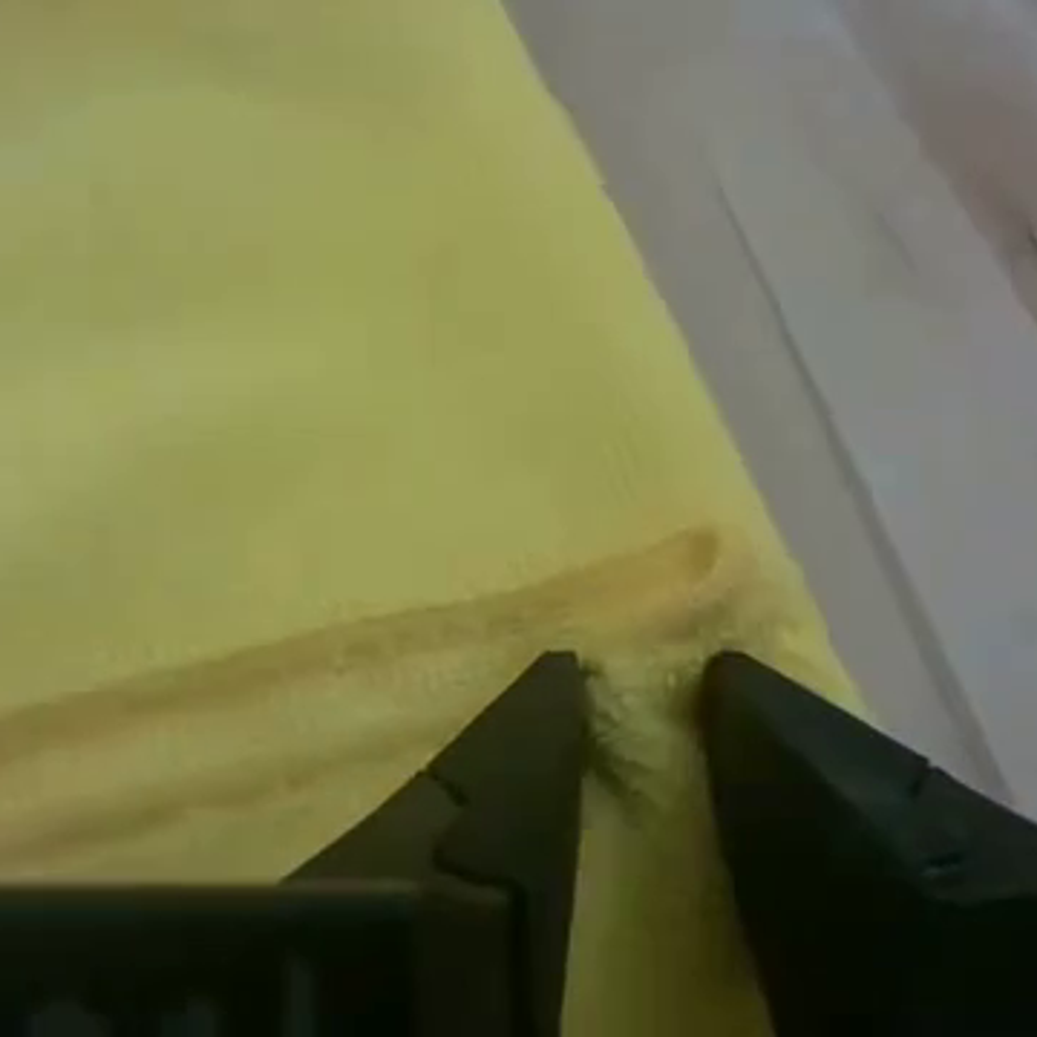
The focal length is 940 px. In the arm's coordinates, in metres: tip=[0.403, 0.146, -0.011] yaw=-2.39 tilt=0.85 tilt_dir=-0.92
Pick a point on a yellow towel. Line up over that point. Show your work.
Yellow towel: at (632, 692)
Where the gripper would land: (641, 685)
Offset right in the image ≈ -0.002 m
Offset up in the image ≈ -0.001 m
Image right, in the arm's axes = (cos(yaw), sin(yaw)) = (cos(-2.39), sin(-2.39)) = (-0.731, -0.683)
Image up, in the arm's axes = (-sin(yaw), cos(yaw)) = (0.683, -0.731)
Move = offset right × image right + offset up × image up = -0.002 × (-0.731, -0.683) + (-0.001) × (0.683, -0.731) = (0.001, 0.002) m
New position = tip + move = (0.403, 0.146) + (0.001, 0.002) = (0.404, 0.148) m
Distance to move = √(0.001² + 0.002²) = 0.002 m
Lined up to begin with (within 0.02 m)? 0.002 < 0.02, so yes
